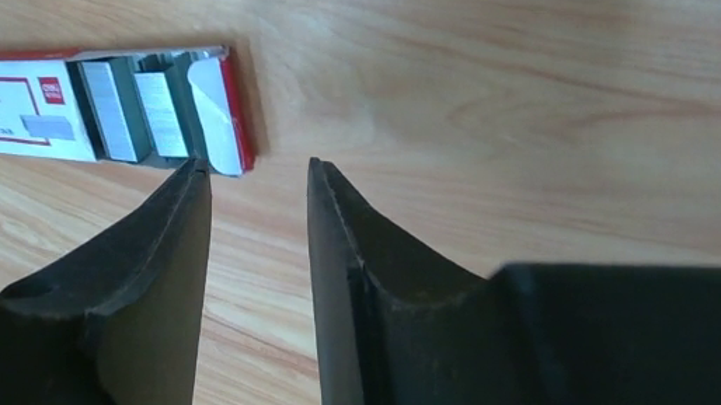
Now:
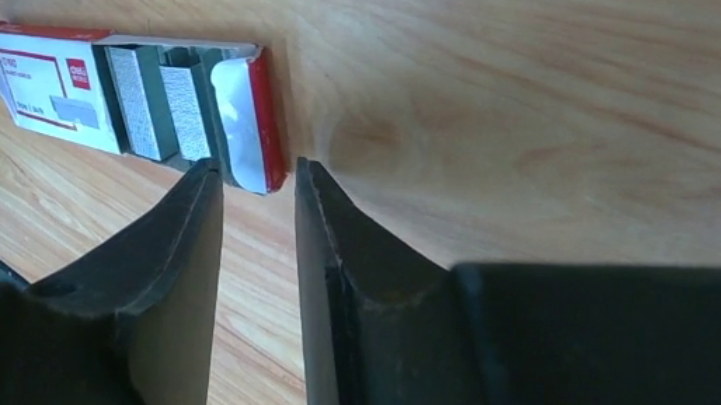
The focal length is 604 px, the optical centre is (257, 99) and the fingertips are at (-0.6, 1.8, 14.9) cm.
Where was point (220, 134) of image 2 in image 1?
[196, 128]
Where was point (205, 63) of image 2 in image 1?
[178, 66]
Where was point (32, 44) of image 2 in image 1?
[1, 68]
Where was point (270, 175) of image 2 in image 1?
[243, 160]
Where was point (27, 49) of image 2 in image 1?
out of view
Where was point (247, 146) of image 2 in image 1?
[222, 136]
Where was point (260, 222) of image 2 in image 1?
[232, 205]
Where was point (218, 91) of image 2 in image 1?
[194, 89]
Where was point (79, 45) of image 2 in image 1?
[51, 64]
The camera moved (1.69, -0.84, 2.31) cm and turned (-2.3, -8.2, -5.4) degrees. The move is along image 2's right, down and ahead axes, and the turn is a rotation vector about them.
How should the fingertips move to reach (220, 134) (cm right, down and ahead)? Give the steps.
Match in image 1: (196, 128)
Lens distortion: small
With the camera's turn undone = (196, 128) rotated by (2.3, 8.2, 5.4) degrees = (281, 102)
Parallax in x = 281 - 220 = 61 px
Pixels from centre = 281 - 257 = 24 px
Depth = (focal length × move right - pixels from centre × move ahead) / parallax = (604 × 1.69 - 24 × 2.31) / 61 = (1020.76 - 55.44) / 61 = 965.32 / 61 = 15.8 cm
Right of the camera = (x - centre x) × depth / focal length = (220 - 257) × 15.8 / 604 = -1.0 cm
Down from the camera = (y - centre y) × depth / focal length = (134 - 99) × 15.8 / 604 = 0.9 cm
Offset = (right, down, depth) - fingertips = (-1.0, 0.9, 15.8) - (-0.6, 1.8, 14.9) = (-0.4, -0.9, 0.9) cm
Between the fingers? maybe
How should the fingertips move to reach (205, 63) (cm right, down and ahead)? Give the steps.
Match in image 1: (178, 66)
Lens distortion: small
With the camera's turn undone = (178, 66) rotated by (2.3, 8.2, 5.4) degrees = (269, 39)
Parallax in x = 269 - 205 = 64 px
Pixels from centre = 269 - 257 = 12 px
Depth = (focal length × move right - pixels from centre × move ahead) / parallax = (604 × 1.69 - 12 × 2.31) / 64 = (1020.76 - 27.72) / 64 = 993.04 / 64 = 15.5 cm
Right of the camera = (x - centre x) × depth / focal length = (205 - 257) × 15.5 / 604 = -1.3 cm
Down from the camera = (y - centre y) × depth / focal length = (63 - 99) × 15.5 / 604 = -0.9 cm
Offset = (right, down, depth) - fingertips = (-1.3, -0.9, 15.5) - (-0.6, 1.8, 14.9) = (-0.7, -2.7, 0.6) cm
Between the fingers? no
